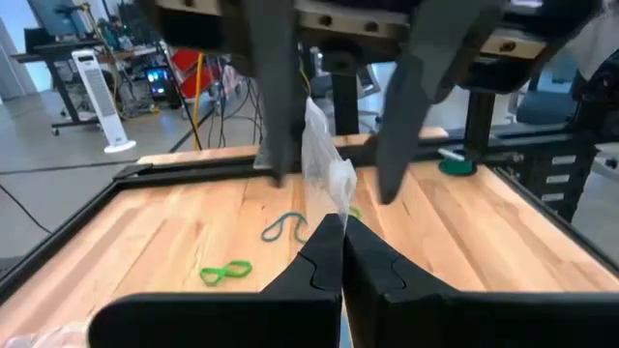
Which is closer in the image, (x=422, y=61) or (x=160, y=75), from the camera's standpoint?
(x=422, y=61)

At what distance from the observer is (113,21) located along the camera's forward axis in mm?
3956

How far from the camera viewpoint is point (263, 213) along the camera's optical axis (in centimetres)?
52.0

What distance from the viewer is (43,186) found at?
8.371ft

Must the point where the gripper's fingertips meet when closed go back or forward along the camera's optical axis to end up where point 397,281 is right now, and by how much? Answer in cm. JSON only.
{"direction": "back", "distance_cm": 4.8}

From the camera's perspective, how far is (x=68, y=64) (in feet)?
11.526

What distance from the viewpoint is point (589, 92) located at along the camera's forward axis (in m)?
0.597

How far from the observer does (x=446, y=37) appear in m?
0.112

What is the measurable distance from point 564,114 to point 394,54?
6.224 feet

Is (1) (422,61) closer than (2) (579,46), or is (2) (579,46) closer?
(1) (422,61)

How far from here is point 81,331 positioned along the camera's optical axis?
0.341 m

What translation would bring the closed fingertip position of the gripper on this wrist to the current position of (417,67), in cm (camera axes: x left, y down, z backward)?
(-2.7, -5.8, -0.2)

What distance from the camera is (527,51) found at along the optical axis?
0.139 m

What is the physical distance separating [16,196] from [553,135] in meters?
3.334

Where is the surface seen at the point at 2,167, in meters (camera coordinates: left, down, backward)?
(3.021, -0.092, -3.027)

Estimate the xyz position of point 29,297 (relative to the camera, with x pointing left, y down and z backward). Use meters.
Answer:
(0.360, 0.153, -0.396)

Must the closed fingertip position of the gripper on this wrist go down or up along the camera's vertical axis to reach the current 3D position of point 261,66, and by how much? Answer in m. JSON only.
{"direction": "up", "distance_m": 0.058}

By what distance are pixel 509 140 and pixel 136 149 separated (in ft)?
10.877

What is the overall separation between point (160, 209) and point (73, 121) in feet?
14.001

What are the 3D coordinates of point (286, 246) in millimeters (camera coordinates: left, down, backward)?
(35, 97, -436)

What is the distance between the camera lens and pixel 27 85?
179.58 inches

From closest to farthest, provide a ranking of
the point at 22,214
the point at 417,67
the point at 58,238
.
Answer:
the point at 417,67 < the point at 58,238 < the point at 22,214

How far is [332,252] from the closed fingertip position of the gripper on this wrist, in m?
0.035

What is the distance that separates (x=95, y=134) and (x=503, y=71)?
4.486m

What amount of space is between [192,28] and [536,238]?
452 millimetres

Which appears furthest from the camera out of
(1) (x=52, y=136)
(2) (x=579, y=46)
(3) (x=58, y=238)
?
(1) (x=52, y=136)

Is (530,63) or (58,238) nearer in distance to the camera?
(530,63)
